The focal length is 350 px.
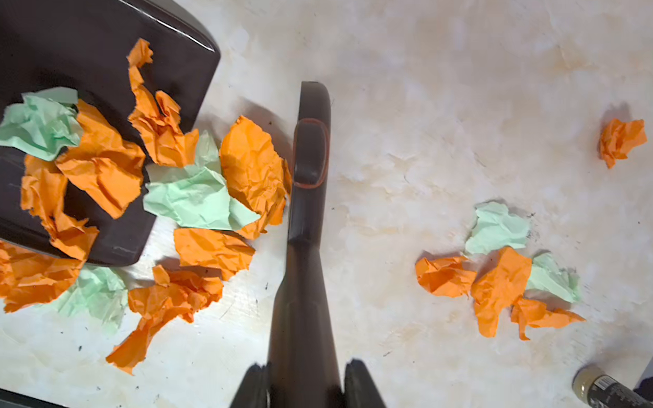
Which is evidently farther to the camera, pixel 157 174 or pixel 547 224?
pixel 547 224

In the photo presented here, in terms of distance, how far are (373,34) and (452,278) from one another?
20.8cm

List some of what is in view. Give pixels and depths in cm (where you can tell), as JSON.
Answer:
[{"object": "paper scraps", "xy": [100, 164], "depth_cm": 21.3}, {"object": "glossy dark-brown plastic dustpan", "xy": [36, 34], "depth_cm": 20.2}, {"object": "slim dark-brown brush", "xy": [306, 220]}]

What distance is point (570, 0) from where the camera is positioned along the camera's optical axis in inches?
12.31

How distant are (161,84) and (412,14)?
0.197 m

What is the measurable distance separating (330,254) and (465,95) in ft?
0.564

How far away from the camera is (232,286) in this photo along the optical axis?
28.4 centimetres

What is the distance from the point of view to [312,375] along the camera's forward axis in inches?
3.41

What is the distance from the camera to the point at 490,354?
0.383m

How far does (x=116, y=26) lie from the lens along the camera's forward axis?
21.4 cm

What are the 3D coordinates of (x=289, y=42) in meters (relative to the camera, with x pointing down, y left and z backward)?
(-0.112, 0.028, -0.252)

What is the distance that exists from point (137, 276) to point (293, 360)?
0.714 ft

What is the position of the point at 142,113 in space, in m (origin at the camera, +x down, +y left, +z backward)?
(-0.056, 0.122, -0.221)

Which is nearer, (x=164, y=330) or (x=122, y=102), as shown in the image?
(x=122, y=102)

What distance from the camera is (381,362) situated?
34.5 cm

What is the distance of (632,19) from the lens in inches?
13.26

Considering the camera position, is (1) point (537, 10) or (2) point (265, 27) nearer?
(2) point (265, 27)

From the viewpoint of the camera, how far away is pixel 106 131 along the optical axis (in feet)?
0.707
